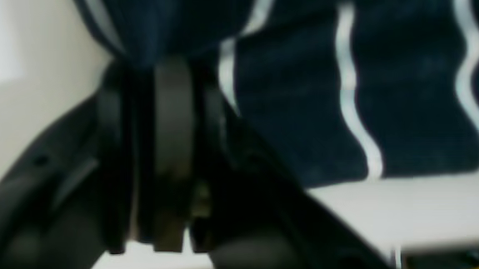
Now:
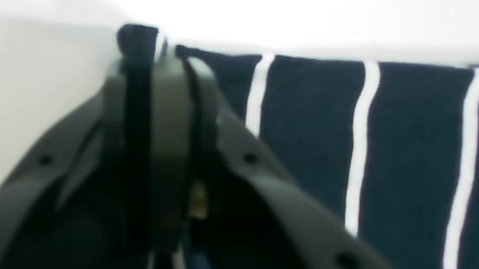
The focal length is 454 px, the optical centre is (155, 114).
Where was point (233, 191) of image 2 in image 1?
on the gripper
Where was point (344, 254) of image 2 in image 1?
on the gripper
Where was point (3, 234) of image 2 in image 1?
on the gripper
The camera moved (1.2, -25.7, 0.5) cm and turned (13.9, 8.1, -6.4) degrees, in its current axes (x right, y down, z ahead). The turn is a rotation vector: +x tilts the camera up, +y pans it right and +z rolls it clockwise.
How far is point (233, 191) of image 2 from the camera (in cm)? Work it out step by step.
Match in image 1: it moves with the camera, so can't triangulate
Depth by eye ~ 8.5 cm
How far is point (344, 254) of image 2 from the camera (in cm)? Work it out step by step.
Match in image 1: it moves with the camera, so can't triangulate
Depth by eye ~ 6.5 cm
